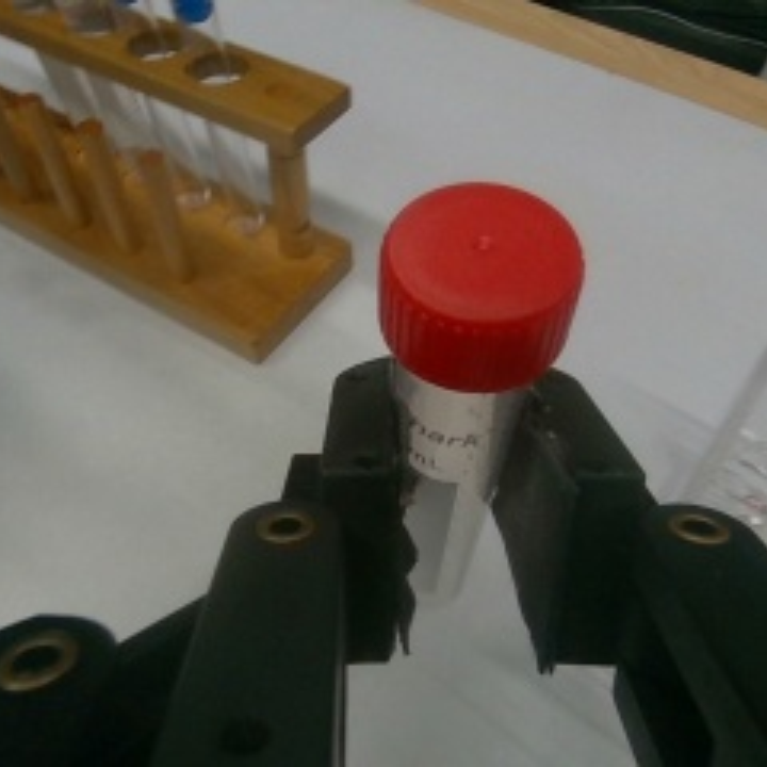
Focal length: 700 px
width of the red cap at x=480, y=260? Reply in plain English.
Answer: The true width of the red cap at x=480, y=260 is 1.8 cm.
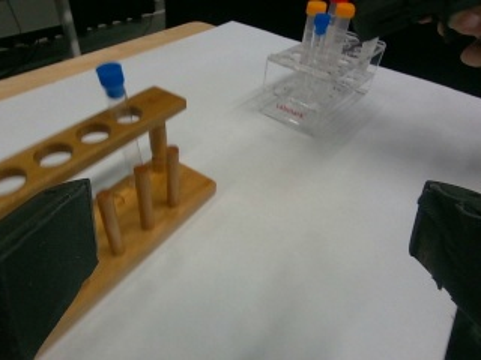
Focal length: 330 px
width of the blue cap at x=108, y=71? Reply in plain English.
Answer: The true width of the blue cap at x=108, y=71 is 1.5 cm.
